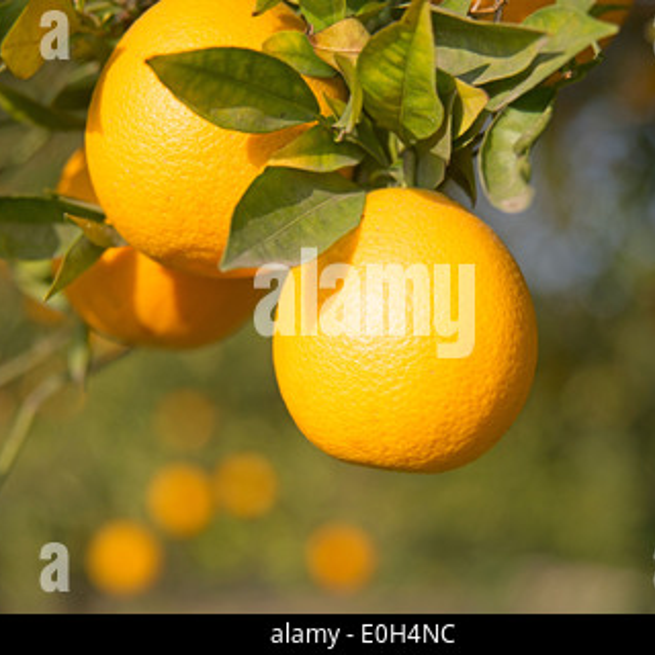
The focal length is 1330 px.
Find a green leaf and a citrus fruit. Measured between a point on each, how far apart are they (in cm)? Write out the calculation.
Green leaf: at (238, 89), depth ≈ 37.5 cm
Citrus fruit: at (410, 348), depth ≈ 38.0 cm
Gap in the image plane ≈ 8.8 cm
Depth gap = 38.0 - 37.5 = 0.5 cm
Total distance = √(gap in the image plane² + depth gap²) = √(8.8² + 0.5²) = 8.8 cm
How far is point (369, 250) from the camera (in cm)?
38.0
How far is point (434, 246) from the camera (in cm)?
37.9
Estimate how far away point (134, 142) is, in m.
0.40
